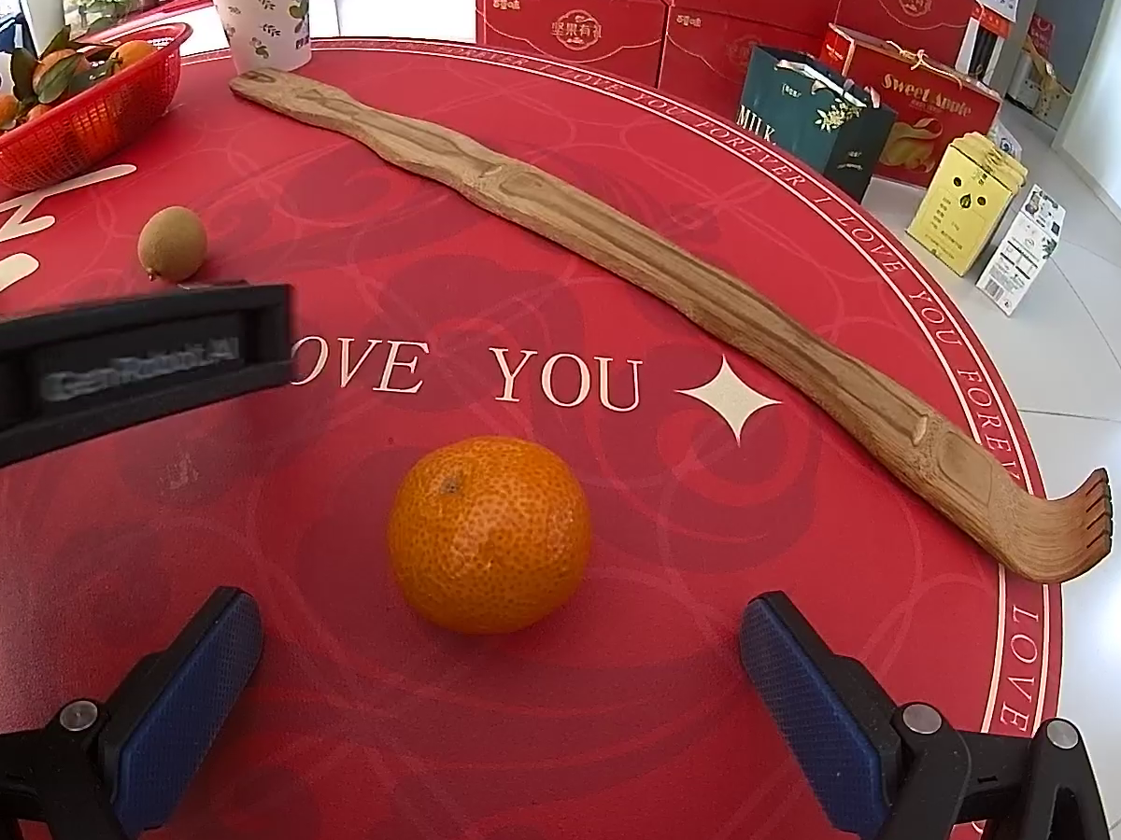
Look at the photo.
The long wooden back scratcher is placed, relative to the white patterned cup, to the right in this shot.
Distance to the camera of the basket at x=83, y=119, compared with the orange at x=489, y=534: farther.
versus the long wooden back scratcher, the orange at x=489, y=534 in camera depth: closer
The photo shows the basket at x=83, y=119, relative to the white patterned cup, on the left.
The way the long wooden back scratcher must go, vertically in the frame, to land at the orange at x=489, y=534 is down.
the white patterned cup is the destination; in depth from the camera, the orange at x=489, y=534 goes farther
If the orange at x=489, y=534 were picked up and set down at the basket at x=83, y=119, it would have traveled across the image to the left.
